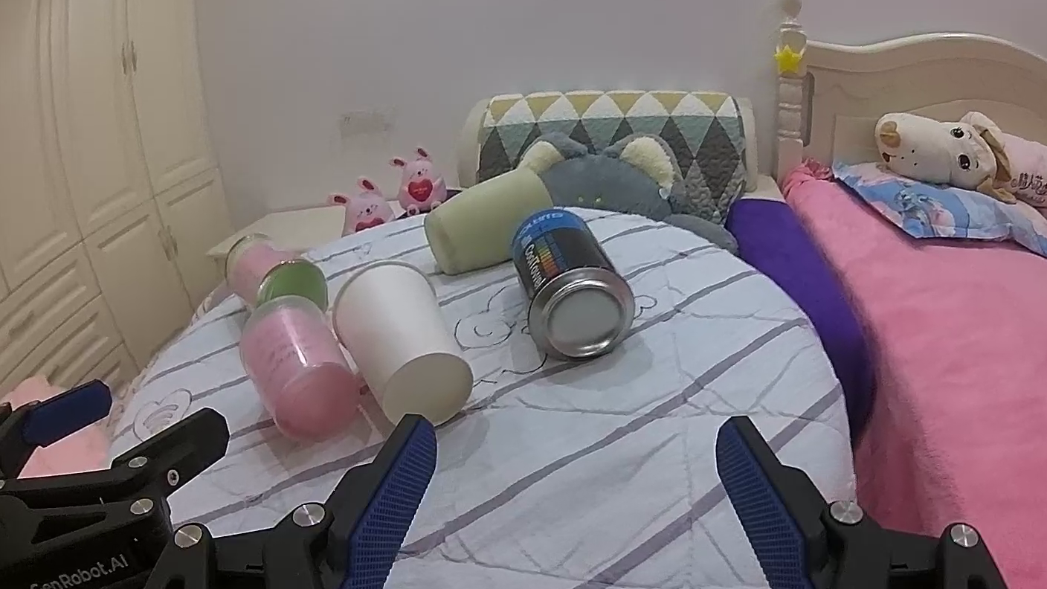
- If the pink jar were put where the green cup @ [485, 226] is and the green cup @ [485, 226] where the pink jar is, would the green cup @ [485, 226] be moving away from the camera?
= no
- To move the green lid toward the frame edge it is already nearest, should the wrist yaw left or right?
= right
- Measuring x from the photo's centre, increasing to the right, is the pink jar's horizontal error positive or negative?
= negative
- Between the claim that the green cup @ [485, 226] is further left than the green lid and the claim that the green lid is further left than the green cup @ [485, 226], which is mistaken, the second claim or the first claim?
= the first claim
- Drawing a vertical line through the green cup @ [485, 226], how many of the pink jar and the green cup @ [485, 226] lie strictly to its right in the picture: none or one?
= none
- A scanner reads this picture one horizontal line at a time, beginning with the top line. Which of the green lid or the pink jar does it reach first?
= the green lid
